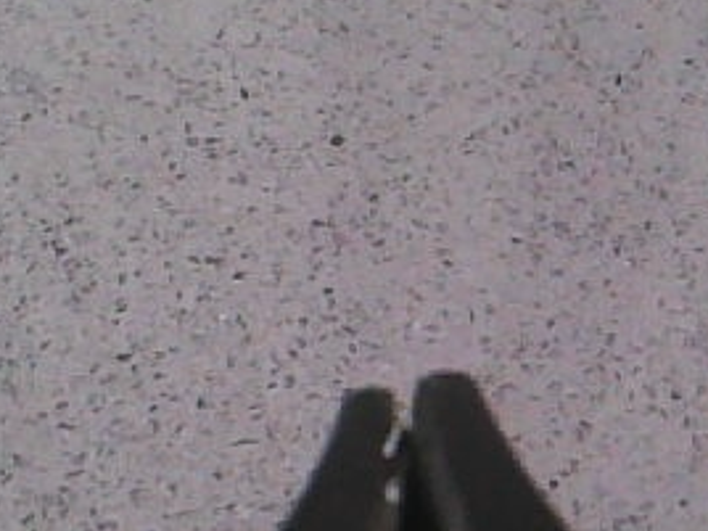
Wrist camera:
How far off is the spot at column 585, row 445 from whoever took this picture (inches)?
10.5
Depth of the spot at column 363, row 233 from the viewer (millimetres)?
294
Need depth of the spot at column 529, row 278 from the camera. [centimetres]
28.9
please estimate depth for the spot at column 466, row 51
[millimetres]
326
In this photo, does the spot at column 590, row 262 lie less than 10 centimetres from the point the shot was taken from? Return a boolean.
False
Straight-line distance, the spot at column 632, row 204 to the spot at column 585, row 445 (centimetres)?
6.2
